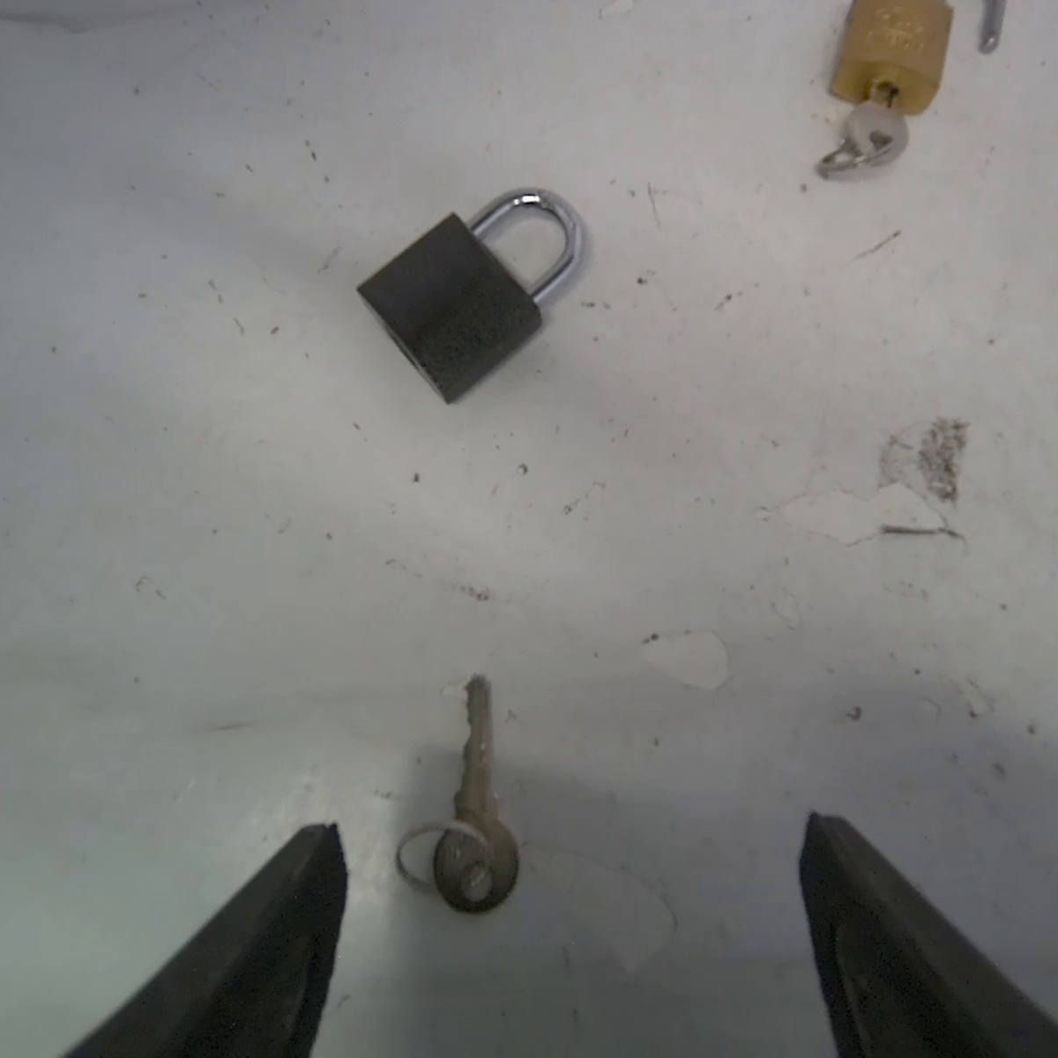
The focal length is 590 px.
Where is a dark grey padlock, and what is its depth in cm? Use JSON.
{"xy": [445, 295], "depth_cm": 13.1}
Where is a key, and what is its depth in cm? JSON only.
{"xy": [474, 868], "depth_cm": 11.5}
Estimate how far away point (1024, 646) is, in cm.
12.2
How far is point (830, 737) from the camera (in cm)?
11.9
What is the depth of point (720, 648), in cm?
12.3
